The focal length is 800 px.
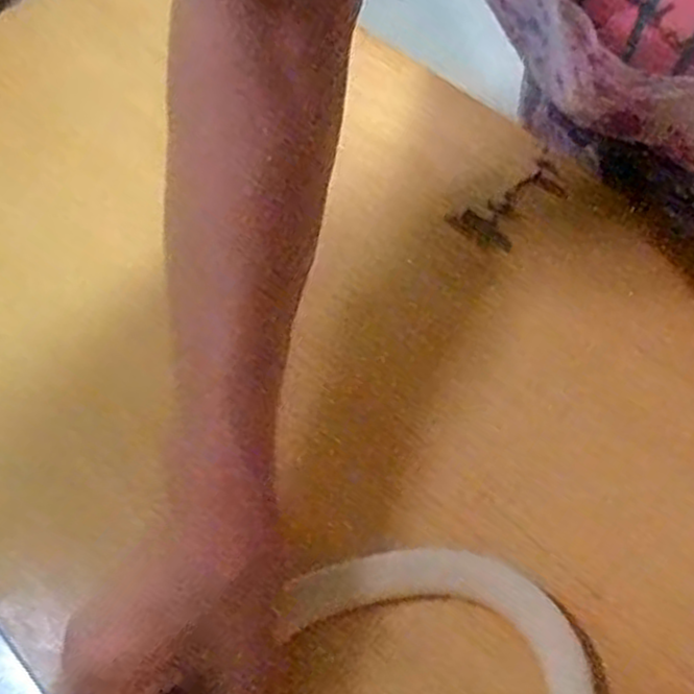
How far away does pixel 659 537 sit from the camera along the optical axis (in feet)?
1.233

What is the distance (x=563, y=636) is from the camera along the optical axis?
1.048 ft

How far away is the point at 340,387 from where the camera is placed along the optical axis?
42.9cm

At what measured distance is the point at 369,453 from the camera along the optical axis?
0.414 m

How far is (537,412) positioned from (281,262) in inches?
6.45

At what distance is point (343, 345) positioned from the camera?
43.7cm

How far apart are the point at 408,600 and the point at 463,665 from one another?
37mm

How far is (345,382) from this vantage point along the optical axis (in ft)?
1.409

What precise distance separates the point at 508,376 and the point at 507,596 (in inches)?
5.11

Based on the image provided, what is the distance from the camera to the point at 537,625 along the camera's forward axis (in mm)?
326

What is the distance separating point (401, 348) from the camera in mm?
433

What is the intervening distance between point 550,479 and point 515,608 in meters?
0.090

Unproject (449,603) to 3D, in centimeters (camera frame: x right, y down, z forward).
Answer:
(4.7, 11.7, 34.5)

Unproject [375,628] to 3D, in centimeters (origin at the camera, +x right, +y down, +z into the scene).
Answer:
(1.4, 12.7, 34.3)

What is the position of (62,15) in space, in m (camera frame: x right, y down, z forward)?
(-0.210, -0.245, 0.651)

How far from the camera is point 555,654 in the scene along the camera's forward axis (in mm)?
317
